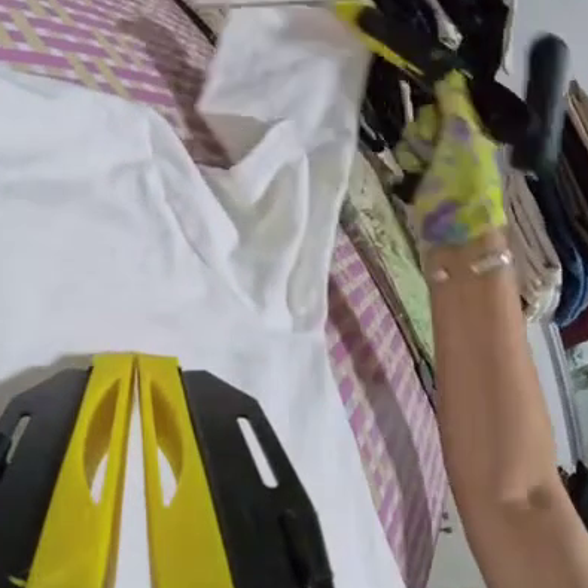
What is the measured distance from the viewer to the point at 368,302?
60.9 cm

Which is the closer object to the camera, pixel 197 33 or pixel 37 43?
pixel 37 43

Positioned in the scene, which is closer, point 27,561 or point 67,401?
point 27,561

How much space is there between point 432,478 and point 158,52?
665 mm

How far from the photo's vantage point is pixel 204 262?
0.285m

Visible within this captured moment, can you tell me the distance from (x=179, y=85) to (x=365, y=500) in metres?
0.470

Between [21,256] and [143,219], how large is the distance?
0.095 metres

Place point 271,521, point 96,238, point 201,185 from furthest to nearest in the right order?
point 201,185, point 96,238, point 271,521

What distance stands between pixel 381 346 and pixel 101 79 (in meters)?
0.456

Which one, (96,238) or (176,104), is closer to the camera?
(96,238)

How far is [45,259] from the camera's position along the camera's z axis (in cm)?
17.3

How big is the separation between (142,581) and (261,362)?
167 mm

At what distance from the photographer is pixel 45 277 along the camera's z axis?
0.557 ft

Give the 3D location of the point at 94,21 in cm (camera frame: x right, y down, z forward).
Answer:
(-18.8, -30.8, 37.7)

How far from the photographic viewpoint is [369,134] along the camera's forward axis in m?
1.011

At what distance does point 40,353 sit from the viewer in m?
0.153

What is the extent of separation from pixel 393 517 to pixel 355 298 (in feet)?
0.903

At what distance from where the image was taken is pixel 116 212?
230 millimetres

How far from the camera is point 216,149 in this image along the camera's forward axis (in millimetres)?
425

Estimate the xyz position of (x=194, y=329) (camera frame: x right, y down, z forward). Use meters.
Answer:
(-0.059, 0.021, 0.245)

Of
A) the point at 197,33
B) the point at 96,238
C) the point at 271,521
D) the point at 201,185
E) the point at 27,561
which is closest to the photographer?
the point at 27,561

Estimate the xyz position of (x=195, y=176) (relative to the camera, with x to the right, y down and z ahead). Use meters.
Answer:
(-0.069, -0.088, 0.303)

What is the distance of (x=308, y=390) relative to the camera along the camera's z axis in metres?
0.327
